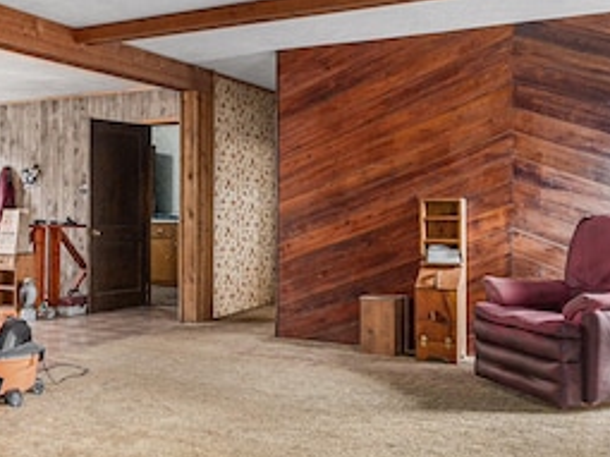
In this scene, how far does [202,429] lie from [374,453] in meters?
0.84

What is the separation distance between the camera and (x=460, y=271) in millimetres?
5274

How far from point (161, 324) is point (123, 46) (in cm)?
259

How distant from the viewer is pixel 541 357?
4.14 meters

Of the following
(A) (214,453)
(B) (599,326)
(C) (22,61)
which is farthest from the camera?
(C) (22,61)

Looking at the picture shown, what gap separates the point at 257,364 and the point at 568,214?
2.46m

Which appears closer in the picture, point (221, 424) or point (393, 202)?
point (221, 424)

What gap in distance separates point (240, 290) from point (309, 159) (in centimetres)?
211

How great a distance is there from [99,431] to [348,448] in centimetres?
117

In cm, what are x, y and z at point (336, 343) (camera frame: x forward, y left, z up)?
(608, -23, -95)

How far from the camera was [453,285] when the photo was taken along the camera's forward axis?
523 centimetres

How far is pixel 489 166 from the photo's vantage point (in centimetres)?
556

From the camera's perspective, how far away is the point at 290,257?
6.34 meters

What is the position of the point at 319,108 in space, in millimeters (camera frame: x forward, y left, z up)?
(6182, -100, 1014)

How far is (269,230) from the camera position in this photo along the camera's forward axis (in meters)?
8.47

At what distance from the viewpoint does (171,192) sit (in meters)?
10.1

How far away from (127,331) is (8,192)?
325 cm

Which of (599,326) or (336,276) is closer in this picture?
(599,326)

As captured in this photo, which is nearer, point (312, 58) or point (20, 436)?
point (20, 436)

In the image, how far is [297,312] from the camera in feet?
20.6

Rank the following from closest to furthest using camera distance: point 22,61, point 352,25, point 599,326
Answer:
point 599,326 → point 352,25 → point 22,61

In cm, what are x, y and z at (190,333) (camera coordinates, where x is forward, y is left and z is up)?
(629, 102, -92)

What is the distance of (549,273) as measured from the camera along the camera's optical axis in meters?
5.43
